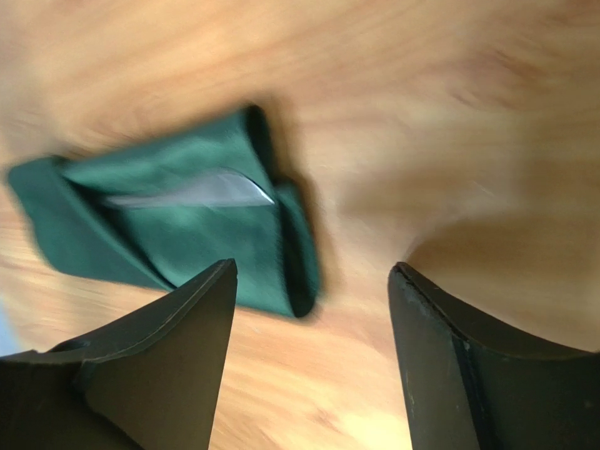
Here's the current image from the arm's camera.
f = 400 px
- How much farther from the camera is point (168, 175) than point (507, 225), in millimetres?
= 69
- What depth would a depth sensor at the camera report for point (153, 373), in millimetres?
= 76
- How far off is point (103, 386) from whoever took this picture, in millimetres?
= 58
